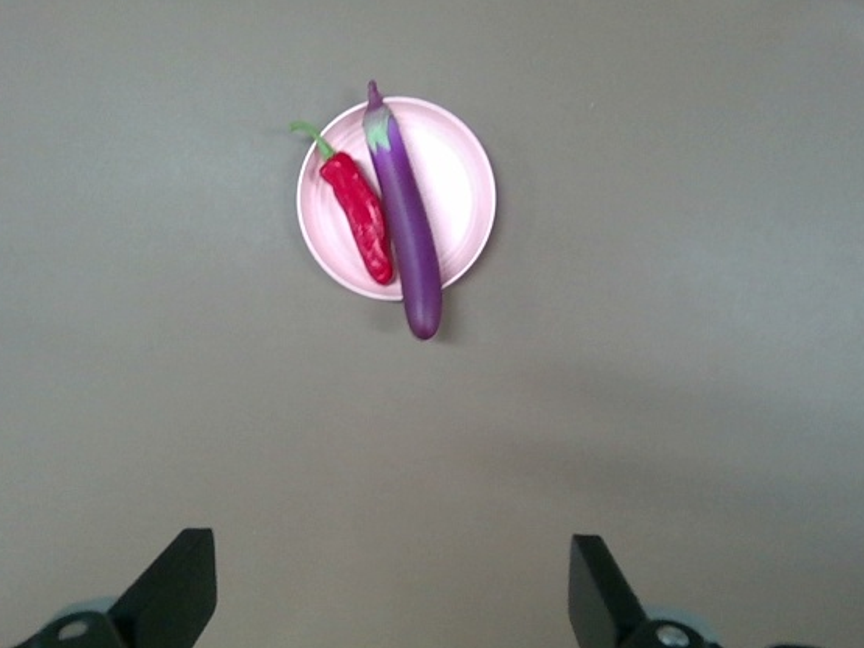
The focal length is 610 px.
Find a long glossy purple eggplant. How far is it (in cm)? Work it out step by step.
Position in the image: (414, 245)
Edge pixels: (376, 85), (433, 336)
Apparent span = √((433 − 376)² + (336 − 85)²) = 257 px
Actual span ≈ 25.2 cm
Depth = focal length × actual span ÷ apparent span = 610 × 25.2 ÷ 257 = 59.8 cm
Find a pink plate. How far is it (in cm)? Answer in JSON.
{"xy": [449, 156], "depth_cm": 61.6}
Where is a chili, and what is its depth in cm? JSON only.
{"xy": [358, 201], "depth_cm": 58.8}
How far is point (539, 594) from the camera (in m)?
0.671
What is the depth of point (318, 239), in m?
0.617
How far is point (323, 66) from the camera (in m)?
0.615
